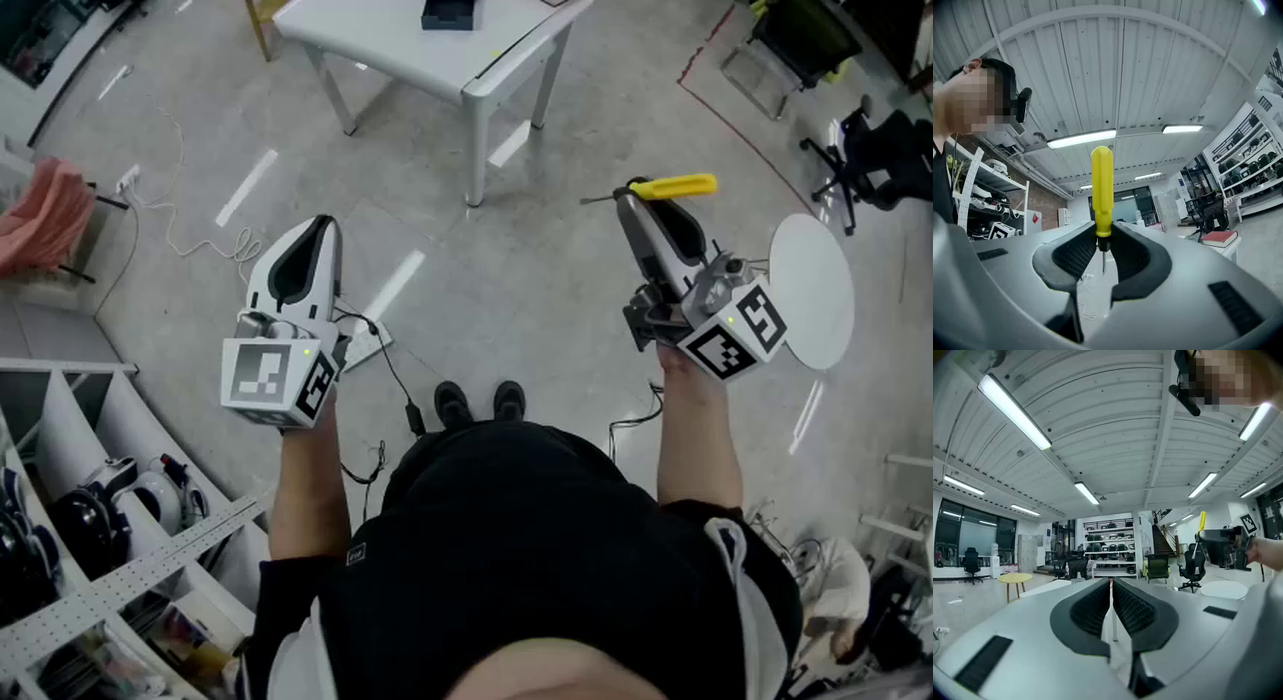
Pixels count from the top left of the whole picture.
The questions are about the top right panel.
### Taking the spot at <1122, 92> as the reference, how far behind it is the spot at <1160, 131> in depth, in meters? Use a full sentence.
Along the optical axis, the spot at <1160, 131> is offset behind the spot at <1122, 92> by 0.71 m.

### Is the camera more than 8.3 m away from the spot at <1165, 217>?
No.

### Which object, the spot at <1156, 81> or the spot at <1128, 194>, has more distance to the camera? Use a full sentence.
Comparing the spot at <1156, 81> with the spot at <1128, 194>, the object at greater depth is the spot at <1128, 194>.

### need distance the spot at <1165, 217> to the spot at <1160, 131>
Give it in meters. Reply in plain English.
Straight-line distance, the spot at <1165, 217> to the spot at <1160, 131>: 4.30 m.

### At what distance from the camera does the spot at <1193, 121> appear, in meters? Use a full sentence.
The picture puts the spot at <1193, 121> at a depth of 2.17 m.

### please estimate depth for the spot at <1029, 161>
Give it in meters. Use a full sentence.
The picture puts the spot at <1029, 161> at a depth of 2.45 m.

